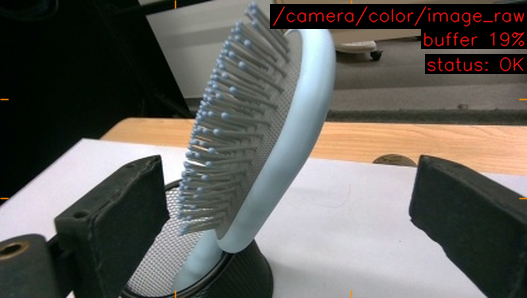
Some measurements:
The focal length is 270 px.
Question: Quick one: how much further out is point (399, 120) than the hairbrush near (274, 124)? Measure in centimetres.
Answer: 115.9 cm

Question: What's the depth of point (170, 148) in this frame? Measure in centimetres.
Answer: 42.3 cm

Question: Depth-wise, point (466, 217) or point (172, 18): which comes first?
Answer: point (466, 217)

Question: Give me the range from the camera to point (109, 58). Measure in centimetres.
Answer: 134.5 cm

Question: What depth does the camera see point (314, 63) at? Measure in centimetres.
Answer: 8.5 cm

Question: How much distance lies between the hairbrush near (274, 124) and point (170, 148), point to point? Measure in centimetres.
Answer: 36.5 cm

